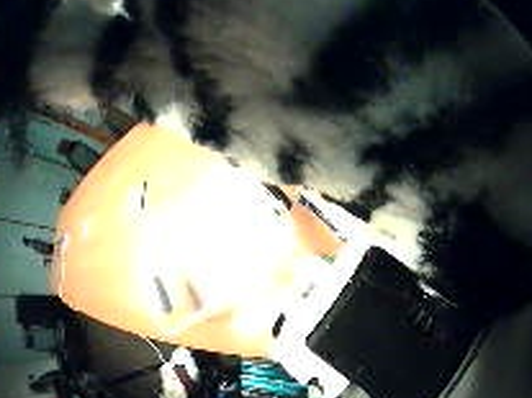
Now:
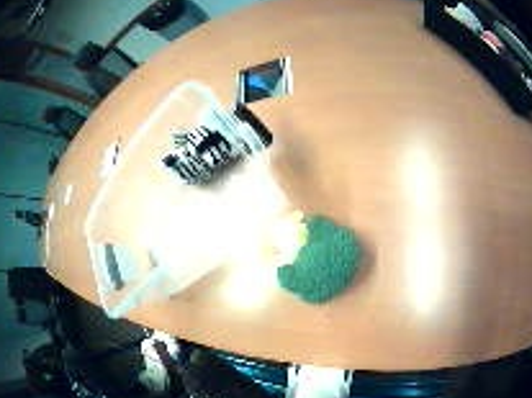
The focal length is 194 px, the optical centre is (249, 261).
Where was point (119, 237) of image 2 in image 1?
[163, 269]
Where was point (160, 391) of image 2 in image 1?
out of view
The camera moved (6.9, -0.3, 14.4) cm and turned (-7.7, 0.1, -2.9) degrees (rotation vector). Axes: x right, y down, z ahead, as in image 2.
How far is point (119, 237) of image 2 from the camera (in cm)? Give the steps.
In image 1: (163, 269)
Lens distortion: too large to triangulate
Estimated depth ≈ 47.2 cm
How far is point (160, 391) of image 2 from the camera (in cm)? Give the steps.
In image 1: out of view, so can't triangulate
Estimated depth ≈ 109.8 cm
